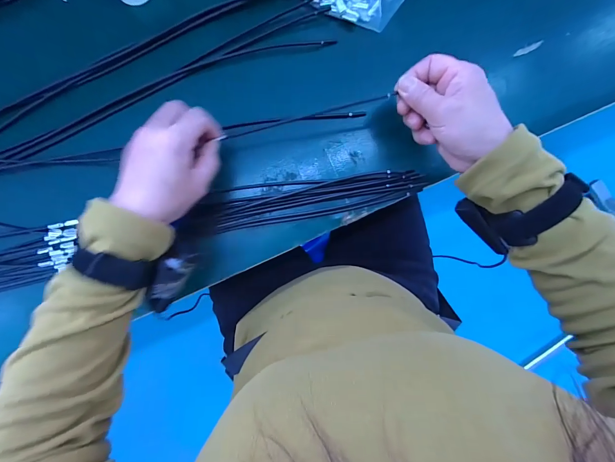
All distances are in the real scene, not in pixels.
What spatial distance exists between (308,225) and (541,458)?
0.893 ft

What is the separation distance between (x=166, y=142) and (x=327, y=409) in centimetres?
23.6

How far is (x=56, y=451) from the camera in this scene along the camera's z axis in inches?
8.35

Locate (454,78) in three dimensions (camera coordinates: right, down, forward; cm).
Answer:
(12.7, -13.2, 26.6)

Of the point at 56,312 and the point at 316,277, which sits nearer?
the point at 56,312

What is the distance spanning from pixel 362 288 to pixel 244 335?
0.185 meters

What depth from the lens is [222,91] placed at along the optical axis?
372mm

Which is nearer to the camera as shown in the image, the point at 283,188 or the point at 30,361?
the point at 30,361

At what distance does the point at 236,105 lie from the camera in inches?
14.88

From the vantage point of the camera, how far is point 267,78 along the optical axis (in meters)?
0.368

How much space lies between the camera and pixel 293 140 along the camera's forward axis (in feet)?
1.255

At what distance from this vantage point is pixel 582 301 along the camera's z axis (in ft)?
0.875

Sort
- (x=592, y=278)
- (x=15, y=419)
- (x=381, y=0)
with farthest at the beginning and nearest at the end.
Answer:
(x=381, y=0), (x=592, y=278), (x=15, y=419)

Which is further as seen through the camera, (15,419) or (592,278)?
(592,278)

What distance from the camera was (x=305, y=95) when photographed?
37.8 cm

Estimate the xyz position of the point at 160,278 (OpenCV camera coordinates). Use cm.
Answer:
(-13.9, 4.5, 27.7)

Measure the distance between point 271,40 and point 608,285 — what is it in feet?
1.329

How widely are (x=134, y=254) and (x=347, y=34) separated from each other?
0.331m

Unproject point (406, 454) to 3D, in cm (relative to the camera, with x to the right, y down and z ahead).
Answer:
(4.7, 10.8, 14.5)

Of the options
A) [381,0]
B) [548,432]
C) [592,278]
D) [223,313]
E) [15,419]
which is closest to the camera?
[548,432]

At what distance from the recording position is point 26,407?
0.212 metres

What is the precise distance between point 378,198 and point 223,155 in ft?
0.635

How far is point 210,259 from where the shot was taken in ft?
1.243
